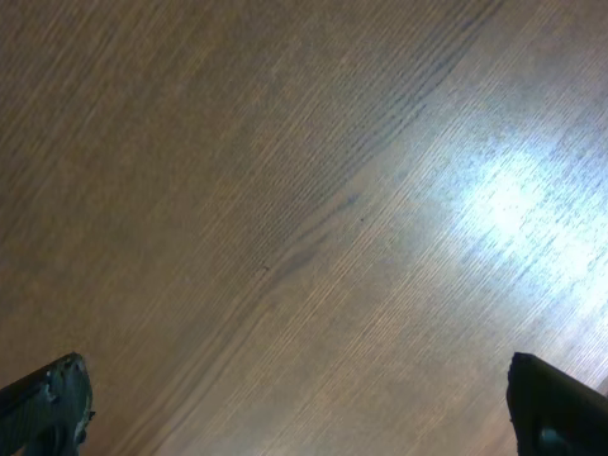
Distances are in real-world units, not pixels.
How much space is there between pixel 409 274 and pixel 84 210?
0.763 feet

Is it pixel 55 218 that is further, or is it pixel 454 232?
pixel 454 232

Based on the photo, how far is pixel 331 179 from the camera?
0.933ft

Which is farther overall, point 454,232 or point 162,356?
point 454,232

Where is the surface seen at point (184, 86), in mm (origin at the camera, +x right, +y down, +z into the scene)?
(-75, -88, 252)

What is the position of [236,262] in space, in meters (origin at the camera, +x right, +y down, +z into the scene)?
(-0.047, 0.024, 0.286)

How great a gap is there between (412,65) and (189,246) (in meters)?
0.193

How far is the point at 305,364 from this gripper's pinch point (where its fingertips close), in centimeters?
23.2

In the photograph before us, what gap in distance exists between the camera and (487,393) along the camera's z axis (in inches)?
14.04

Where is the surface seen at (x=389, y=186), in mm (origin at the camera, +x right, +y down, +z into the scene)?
(60, -29, 294)

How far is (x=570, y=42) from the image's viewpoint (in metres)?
0.294

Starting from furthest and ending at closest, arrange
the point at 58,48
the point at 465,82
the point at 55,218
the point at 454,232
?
1. the point at 454,232
2. the point at 465,82
3. the point at 55,218
4. the point at 58,48

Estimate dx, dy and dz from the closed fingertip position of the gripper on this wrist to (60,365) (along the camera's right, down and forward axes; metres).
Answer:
(-0.047, -0.006, -0.012)

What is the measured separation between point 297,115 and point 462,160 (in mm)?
125

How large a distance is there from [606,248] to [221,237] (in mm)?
311

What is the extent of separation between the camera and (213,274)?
0.284 m

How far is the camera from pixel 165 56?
246 millimetres

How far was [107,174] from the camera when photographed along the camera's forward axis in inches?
10.06

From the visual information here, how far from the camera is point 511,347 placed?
0.350 metres

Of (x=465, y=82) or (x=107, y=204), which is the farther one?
(x=465, y=82)

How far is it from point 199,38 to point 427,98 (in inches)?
6.11

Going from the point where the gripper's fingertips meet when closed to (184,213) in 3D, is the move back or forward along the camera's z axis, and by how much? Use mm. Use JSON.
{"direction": "forward", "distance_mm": 176}

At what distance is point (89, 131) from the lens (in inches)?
9.75

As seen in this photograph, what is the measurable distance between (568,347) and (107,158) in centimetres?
39.7

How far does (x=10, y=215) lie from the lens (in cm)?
25.0

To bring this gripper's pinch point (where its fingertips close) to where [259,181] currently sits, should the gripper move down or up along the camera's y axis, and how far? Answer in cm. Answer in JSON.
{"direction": "up", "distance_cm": 6.5}

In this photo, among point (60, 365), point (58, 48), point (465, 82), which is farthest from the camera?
point (465, 82)
